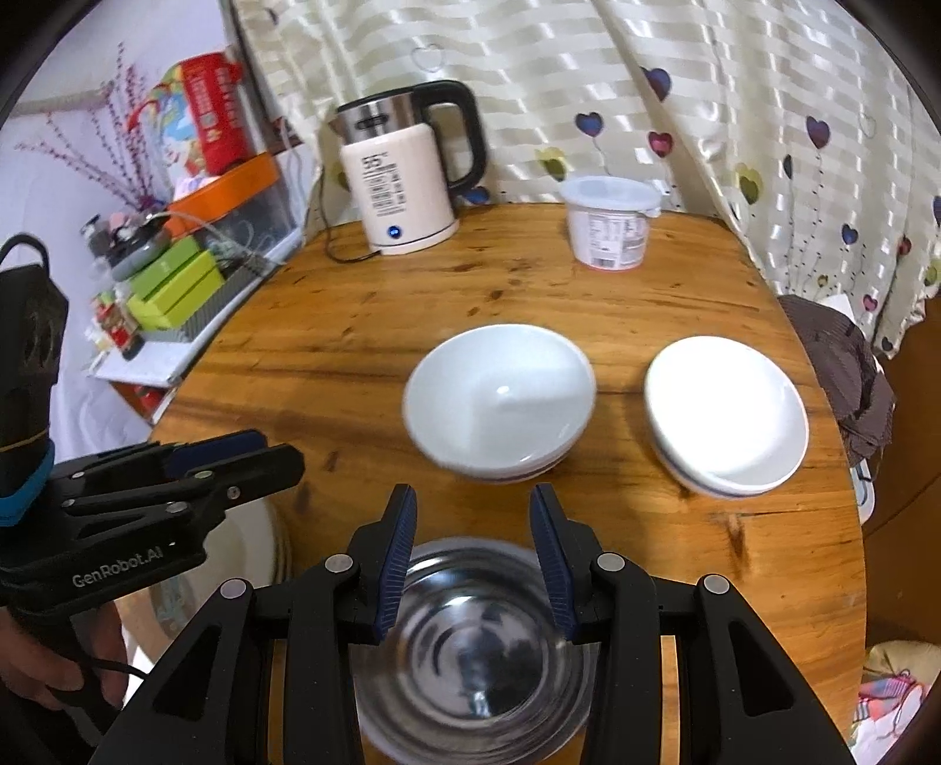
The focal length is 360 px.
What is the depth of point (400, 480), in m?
0.251
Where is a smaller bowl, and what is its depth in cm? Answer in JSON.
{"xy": [726, 415], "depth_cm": 19.8}
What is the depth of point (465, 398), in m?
0.232
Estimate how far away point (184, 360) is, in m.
0.466
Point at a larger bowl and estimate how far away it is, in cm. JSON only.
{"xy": [500, 403], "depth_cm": 23.6}
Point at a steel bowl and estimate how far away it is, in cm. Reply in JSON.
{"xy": [470, 653], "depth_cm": 16.7}
